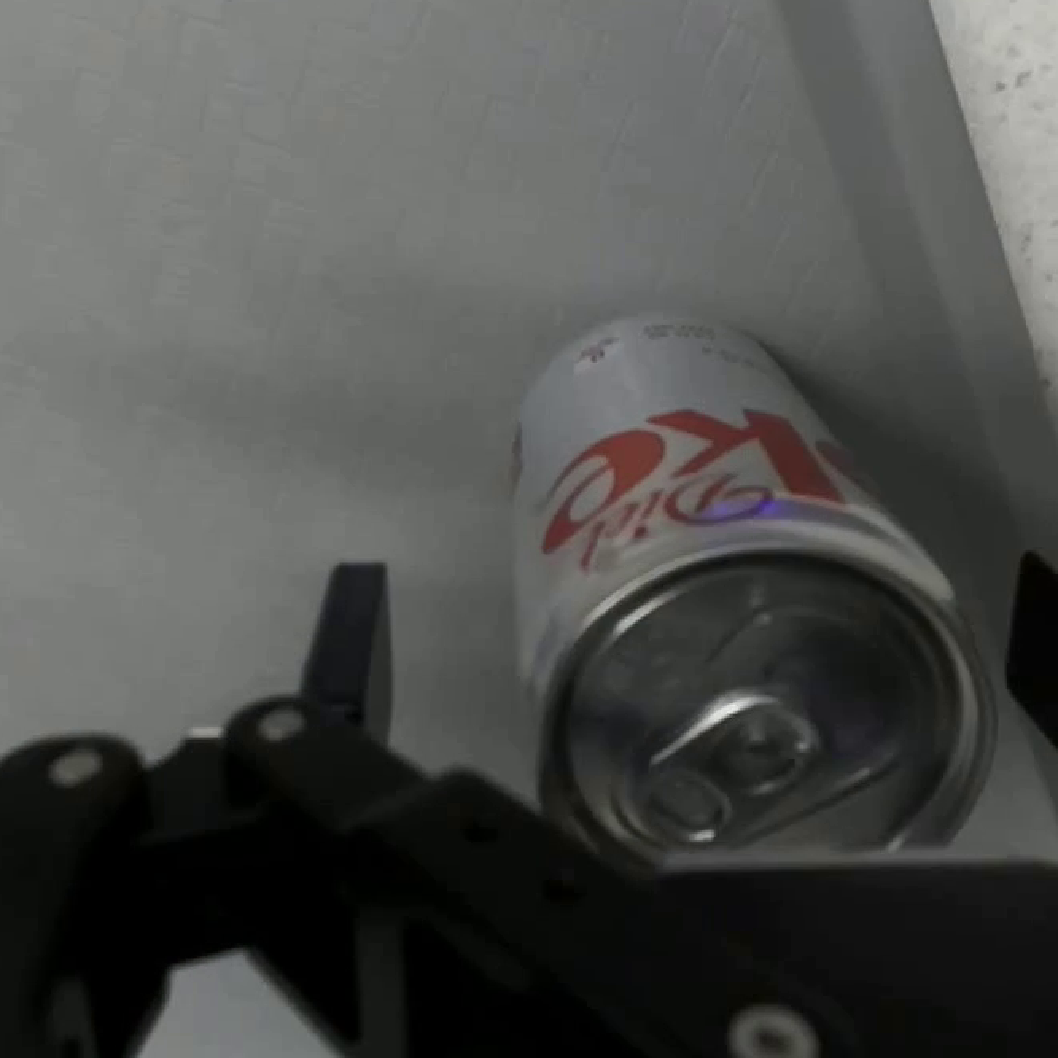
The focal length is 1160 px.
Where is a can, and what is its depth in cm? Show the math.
Position in the image: (766, 710)
Endpoints: (518, 596), (940, 570)
Apparent size = √((940 − 518)² + (596 − 570)²) = 423 px
Actual size ≈ 5.1 cm
Depth = focal length × actual size ÷ apparent size = 1160 × 5.1 ÷ 423 = 14.0 cm
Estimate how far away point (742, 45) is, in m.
0.205
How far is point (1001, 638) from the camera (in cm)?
24.5
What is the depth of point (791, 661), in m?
0.133
